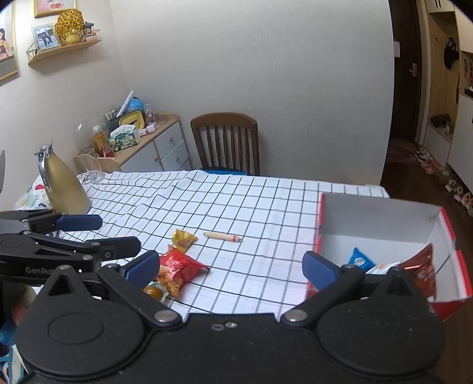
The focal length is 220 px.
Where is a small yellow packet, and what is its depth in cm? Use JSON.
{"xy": [183, 239], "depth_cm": 46.4}
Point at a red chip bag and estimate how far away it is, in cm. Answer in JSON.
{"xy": [178, 270], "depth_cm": 37.4}
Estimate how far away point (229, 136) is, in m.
1.301
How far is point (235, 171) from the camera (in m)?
1.344
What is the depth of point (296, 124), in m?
1.159
